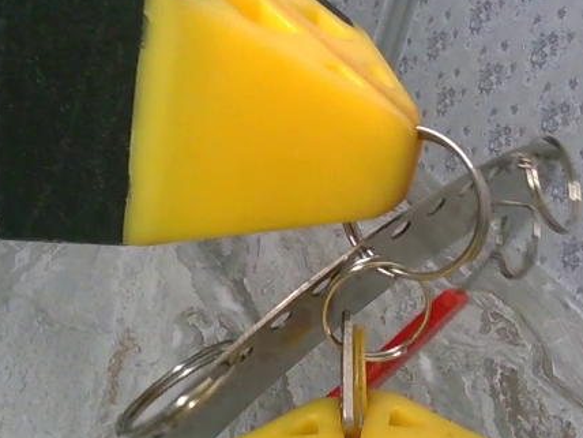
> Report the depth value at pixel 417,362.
19.1 in.
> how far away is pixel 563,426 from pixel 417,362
5.6 in.
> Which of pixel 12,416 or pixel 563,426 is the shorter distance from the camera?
Pixel 12,416.
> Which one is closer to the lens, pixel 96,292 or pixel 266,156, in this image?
Pixel 266,156.
